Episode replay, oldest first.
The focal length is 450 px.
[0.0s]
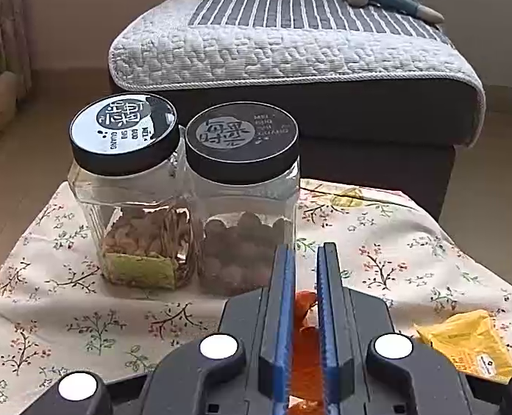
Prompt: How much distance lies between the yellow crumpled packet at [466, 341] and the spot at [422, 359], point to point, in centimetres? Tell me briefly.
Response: Somewhere around 33 cm.

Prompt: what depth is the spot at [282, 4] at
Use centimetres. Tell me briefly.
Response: Its depth is about 75 cm.

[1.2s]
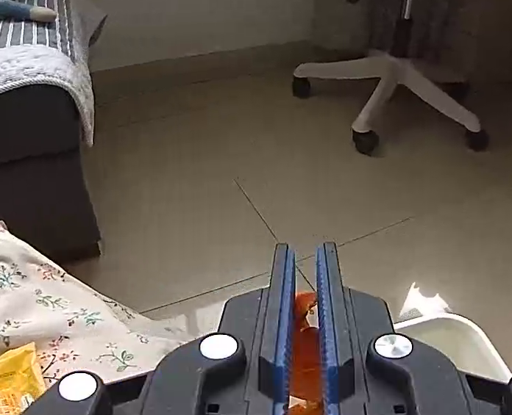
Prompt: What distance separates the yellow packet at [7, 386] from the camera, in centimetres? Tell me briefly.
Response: Roughly 32 cm.

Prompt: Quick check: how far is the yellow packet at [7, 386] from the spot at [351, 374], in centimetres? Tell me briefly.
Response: My estimate is 36 cm.

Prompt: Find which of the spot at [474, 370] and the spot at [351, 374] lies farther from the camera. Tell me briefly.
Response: The spot at [474, 370], by depth.

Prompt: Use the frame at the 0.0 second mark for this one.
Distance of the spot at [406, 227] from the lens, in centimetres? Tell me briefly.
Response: I'd say 48 cm.

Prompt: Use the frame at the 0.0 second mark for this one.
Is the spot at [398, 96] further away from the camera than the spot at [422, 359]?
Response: yes

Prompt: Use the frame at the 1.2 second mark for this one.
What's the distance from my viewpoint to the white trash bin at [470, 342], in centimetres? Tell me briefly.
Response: Somewhere near 39 cm.

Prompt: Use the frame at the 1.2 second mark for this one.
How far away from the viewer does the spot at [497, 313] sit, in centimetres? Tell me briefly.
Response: Somewhere near 71 cm.

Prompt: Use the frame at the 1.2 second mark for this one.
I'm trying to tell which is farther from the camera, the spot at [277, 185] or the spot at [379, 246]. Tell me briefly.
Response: The spot at [277, 185], I'd say.

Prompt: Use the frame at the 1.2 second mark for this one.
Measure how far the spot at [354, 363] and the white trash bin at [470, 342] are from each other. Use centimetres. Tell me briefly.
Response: Roughly 37 cm.

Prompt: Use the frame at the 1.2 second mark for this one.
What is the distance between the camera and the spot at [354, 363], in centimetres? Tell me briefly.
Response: Estimated at 8 cm.

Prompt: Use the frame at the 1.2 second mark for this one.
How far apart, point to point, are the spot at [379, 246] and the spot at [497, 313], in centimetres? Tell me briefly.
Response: They're about 26 cm apart.

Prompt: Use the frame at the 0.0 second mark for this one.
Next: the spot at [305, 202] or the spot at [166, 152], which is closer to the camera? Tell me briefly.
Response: The spot at [166, 152] is nearer.

